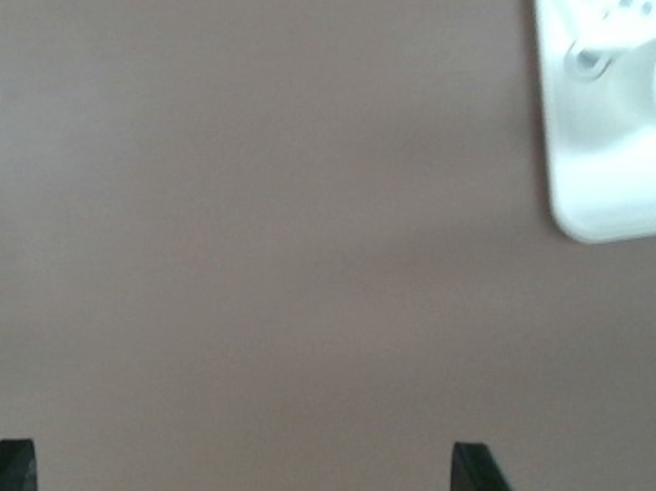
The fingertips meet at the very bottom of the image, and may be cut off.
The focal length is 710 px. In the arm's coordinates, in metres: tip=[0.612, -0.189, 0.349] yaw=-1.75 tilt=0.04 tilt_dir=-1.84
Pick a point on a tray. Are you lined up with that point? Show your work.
Tray: at (575, 160)
Going straight down, the gripper lands at: (252, 254)
Offset right in the image: about 0.239 m
Offset up in the image: about 0.064 m
Image right, in the arm's axes = (cos(yaw), sin(yaw)) = (cos(-1.75), sin(-1.75)) = (-0.178, -0.984)
Image up, in the arm's axes = (-sin(yaw), cos(yaw)) = (0.984, -0.178)
Move = offset right * image right + offset up * image up = 0.239 * (-0.178, -0.984) + 0.064 * (0.984, -0.178) = (0.020, -0.247) m
Target = tip + move = (0.612, -0.189) + (0.020, -0.247) = (0.632, -0.436) m
Distance to move = sqrt(0.020^2 + (-0.247)^2) = 0.248 m
Lined up (within 0.02 m)? 0.248 >= 0.02, so no
